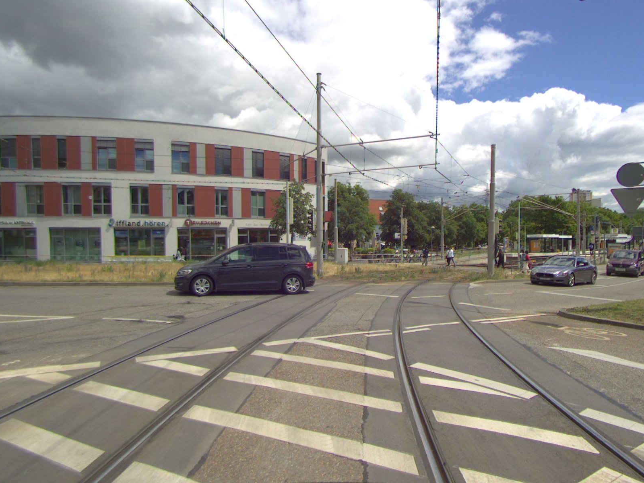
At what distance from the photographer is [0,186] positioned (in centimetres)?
3650

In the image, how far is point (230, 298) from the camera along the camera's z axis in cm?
1202

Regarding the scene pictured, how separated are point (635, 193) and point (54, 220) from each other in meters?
41.5

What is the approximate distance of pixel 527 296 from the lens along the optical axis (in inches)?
530

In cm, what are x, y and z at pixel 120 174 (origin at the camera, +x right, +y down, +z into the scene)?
(-1839, -590, 3705)

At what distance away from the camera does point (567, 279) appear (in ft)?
60.9

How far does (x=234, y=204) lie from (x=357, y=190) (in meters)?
41.9

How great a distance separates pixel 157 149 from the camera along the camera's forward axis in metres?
37.8

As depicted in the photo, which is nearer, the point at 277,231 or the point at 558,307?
the point at 558,307

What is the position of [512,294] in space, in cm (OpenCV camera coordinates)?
(698, 185, 1423)

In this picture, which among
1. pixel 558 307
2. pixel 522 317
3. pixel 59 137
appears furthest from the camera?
pixel 59 137

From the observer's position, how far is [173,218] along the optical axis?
126 feet

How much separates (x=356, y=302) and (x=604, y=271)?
26.3 metres

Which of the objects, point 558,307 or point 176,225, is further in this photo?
point 176,225

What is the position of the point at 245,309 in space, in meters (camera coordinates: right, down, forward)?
(-1.85, 1.60, 9.75)

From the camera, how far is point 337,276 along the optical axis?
20.5 metres

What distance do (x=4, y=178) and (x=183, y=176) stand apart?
49.6ft

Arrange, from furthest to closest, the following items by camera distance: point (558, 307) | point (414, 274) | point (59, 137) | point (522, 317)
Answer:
point (59, 137) > point (414, 274) > point (558, 307) > point (522, 317)

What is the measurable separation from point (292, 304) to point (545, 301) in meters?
8.14

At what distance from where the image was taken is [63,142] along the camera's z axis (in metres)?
36.3

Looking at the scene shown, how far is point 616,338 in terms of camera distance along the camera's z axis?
698 centimetres

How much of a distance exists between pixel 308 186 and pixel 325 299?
115ft

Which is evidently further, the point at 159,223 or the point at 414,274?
the point at 159,223
